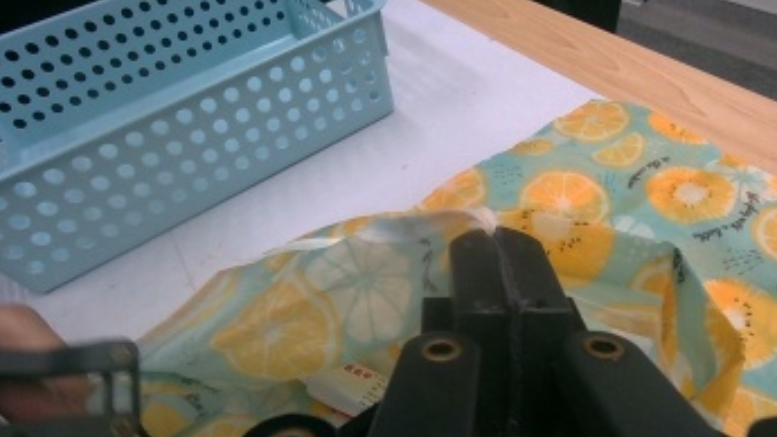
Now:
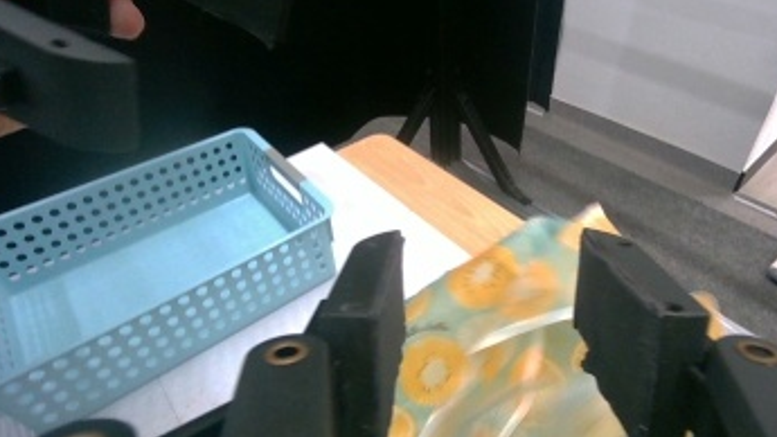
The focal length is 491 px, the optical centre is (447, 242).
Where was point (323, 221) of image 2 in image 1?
[365, 17]
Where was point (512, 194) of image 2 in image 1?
hidden
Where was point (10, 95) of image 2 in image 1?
moved
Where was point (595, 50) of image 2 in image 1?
out of view
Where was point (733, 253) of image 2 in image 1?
out of view
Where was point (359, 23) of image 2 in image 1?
out of view
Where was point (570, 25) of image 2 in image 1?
out of view
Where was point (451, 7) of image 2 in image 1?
out of view
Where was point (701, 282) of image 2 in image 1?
out of view
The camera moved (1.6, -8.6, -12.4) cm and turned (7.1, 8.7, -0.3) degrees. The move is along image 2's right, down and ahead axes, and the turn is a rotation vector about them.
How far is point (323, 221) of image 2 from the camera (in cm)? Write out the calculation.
Same point in image 1: (365, 17)
Lens distortion: small
Without the rotation = (365, 17) rotated by (-7.1, -8.7, 0.3) degrees = (293, 80)
Shift in y = 80 - 221 = -141 px
Pixels from centre = 80 - 242 = -162 px
Depth = (focal length × move down - pixels from centre × move ahead) / shift = (491 × (-8.6) - (-162) × (-12.4)) / (-141) = (-4222.6 - 2008.8) / (-141) = -6231.4 / (-141) = 44.2 cm
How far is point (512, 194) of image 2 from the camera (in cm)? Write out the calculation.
Same point in image 1: hidden, so can't triangulate
Depth ≈ 160.0 cm
